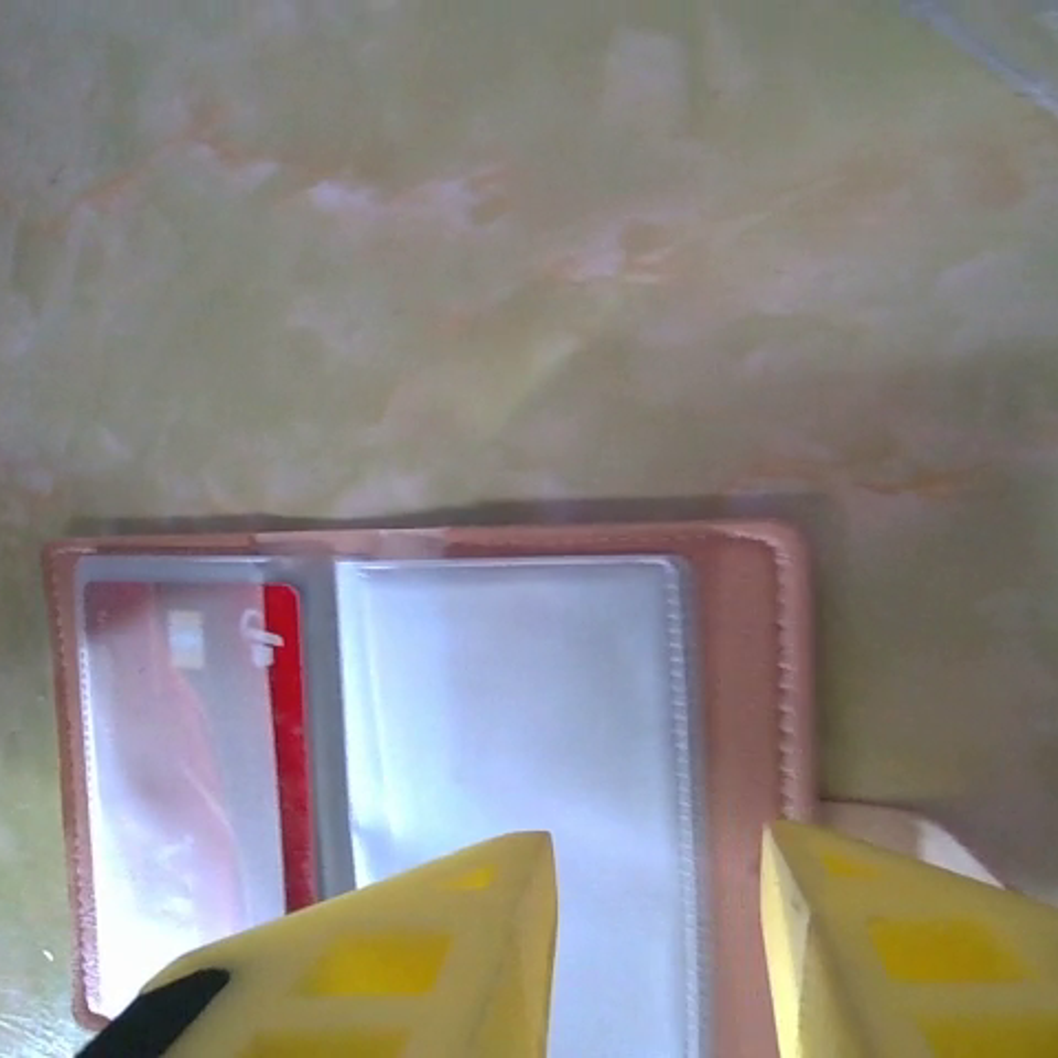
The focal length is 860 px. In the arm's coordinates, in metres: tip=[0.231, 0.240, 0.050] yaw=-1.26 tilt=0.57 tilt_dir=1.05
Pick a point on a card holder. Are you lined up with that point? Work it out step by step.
Card holder: pixel (779, 664)
Where the gripper would land: (759, 766)
Offset right in the picture ≈ 0.003 m
Offset up in the picture ≈ 0.016 m
Picture right, in the arm's axes = (cos(yaw), sin(yaw)) = (cos(-1.26), sin(-1.26)) = (0.306, -0.952)
Picture up, in the arm's axes = (-sin(yaw), cos(yaw)) = (0.952, 0.306)
Move = offset right × picture right + offset up × picture up = 0.003 × (0.306, -0.952) + 0.016 × (0.952, 0.306) = (0.016, 0.002) m
Target = tip + move = (0.231, 0.240) + (0.016, 0.002) = (0.247, 0.242) m
Length of the move = √(0.016² + 0.002²) = 0.016 m
Lined up (within 0.02 m)? 0.016 < 0.02, so yes
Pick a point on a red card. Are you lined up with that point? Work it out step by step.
Red card: pixel (278, 730)
Where the gripper would land: (759, 766)
Offset right in the picture ≈ -0.092 m
Offset up in the picture ≈ -0.001 m
Picture right, in the arm's axes = (cos(yaw), sin(yaw)) = (cos(-1.26), sin(-1.26)) = (0.306, -0.952)
Picture up, in the arm's axes = (-sin(yaw), cos(yaw)) = (0.952, 0.306)
Move = offset right × picture right + offset up × picture up = -0.092 × (0.306, -0.952) + (-0.001) × (0.952, 0.306) = (-0.029, 0.087) m
Target = tip + move = (0.231, 0.240) + (-0.029, 0.087) = (0.202, 0.327) m
Length of the move = √((-0.029)² + 0.087²) = 0.092 m
Lined up (within 0.02 m)? 0.092 ≥ 0.02, so no
